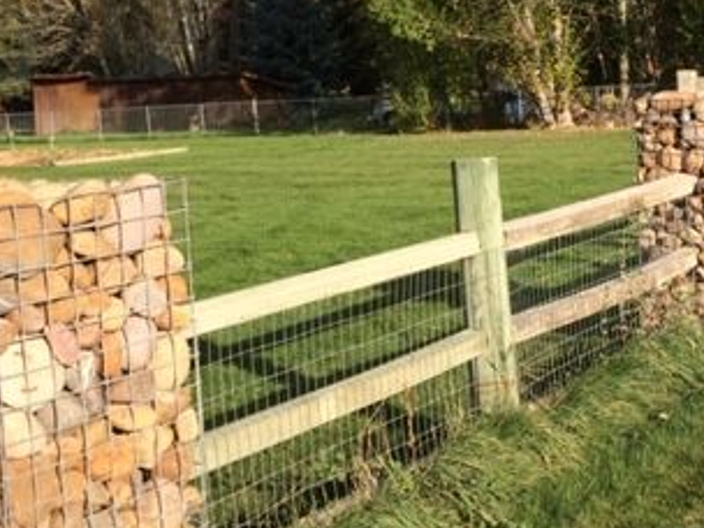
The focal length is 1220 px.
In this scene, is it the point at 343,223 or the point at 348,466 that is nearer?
the point at 348,466

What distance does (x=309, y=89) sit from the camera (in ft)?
165

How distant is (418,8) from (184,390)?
109 feet

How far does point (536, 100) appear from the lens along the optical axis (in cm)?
3622

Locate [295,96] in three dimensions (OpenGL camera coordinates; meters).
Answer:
(-2.35, 7.01, -50.77)

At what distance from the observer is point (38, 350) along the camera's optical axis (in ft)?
9.90

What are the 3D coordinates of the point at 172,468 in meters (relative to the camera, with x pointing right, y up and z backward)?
(-0.49, -0.56, -3.43)

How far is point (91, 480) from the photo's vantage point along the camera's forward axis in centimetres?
319

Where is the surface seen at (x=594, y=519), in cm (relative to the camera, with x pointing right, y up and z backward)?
(93, -98, -469)

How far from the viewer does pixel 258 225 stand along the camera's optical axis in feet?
45.4

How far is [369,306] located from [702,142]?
2744 millimetres

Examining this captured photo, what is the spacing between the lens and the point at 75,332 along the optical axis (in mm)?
3099

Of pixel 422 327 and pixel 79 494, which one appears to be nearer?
pixel 79 494

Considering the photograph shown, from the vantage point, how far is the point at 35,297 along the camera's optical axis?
2.99 meters

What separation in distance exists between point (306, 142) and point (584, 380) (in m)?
29.8

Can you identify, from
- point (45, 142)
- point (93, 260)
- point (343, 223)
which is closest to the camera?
point (93, 260)

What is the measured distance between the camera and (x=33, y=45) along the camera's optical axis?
56.7m

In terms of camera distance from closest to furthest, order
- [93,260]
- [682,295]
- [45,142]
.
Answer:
1. [93,260]
2. [682,295]
3. [45,142]

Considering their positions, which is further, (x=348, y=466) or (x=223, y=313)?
(x=348, y=466)

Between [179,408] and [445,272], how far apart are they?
6580mm

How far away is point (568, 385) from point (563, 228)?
2.58ft

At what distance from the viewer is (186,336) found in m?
3.45

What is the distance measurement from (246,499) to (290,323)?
3.39m
